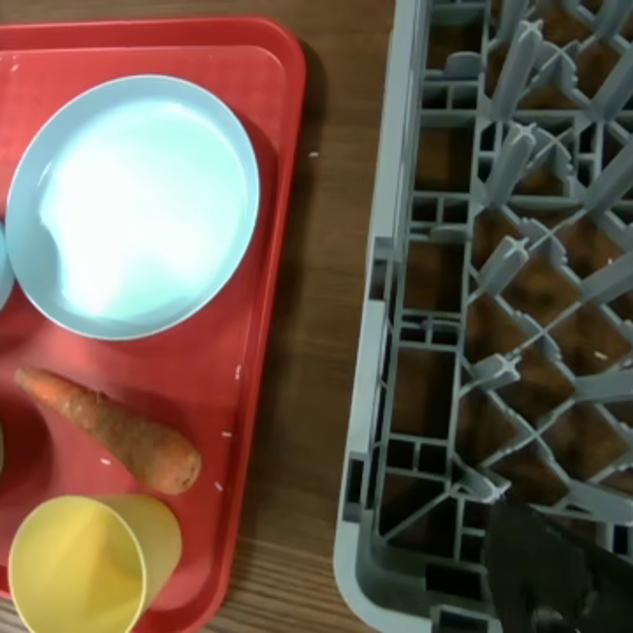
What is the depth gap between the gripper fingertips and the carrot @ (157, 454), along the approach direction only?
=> 19.3 centimetres.
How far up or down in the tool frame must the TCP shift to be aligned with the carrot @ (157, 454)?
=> Down 13.8 centimetres.
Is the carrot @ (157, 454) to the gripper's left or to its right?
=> Left.
